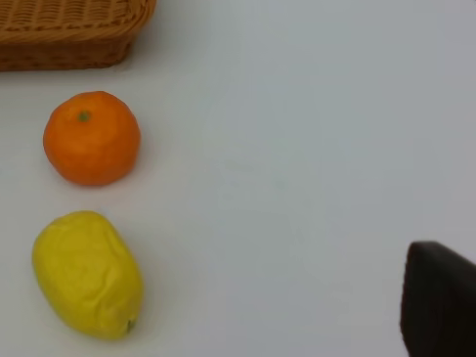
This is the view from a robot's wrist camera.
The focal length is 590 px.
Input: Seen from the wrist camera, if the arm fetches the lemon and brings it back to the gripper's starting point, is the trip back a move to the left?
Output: No
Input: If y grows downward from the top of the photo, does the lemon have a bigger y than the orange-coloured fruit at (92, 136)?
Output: Yes
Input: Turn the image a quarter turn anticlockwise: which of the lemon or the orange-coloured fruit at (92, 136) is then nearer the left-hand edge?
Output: The orange-coloured fruit
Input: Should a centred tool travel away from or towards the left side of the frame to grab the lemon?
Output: Towards
